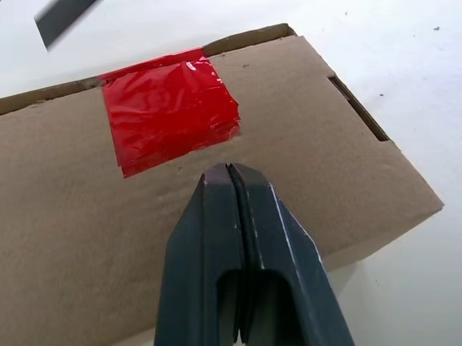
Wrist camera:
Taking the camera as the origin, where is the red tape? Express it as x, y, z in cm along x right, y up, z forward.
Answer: (-1.3, 1.8, 12.2)
